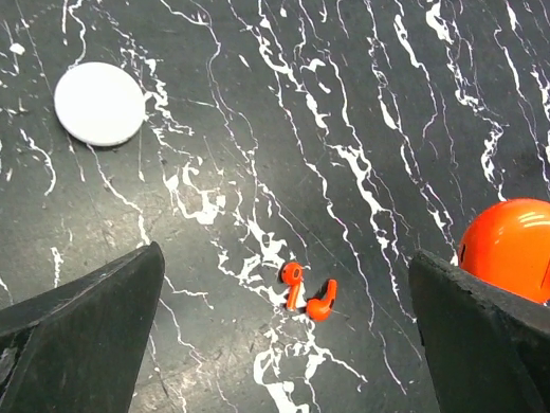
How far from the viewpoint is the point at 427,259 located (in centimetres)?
12.6

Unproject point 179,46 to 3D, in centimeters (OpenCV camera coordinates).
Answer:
(-6.6, -11.1, 28.8)

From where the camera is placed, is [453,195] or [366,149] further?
[453,195]

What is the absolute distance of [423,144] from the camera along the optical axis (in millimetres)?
369

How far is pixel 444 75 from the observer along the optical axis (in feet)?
1.296

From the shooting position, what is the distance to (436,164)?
14.61 inches

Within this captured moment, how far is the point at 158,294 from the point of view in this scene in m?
0.148

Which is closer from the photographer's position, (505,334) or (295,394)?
(505,334)

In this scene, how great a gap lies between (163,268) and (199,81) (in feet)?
0.571

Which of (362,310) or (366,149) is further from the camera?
(366,149)

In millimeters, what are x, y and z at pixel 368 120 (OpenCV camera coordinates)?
(79, -72, 346)

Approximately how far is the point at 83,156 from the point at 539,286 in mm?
248

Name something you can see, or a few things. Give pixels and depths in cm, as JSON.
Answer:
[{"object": "white round disc", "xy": [101, 103], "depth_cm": 24.5}, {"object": "case", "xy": [518, 247], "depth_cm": 16.1}]

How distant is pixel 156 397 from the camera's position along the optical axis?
0.246m

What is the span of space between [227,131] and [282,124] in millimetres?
44

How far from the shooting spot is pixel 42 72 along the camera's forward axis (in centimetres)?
24.9

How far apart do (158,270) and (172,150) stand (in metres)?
0.142

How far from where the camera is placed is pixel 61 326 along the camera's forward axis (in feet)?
0.287
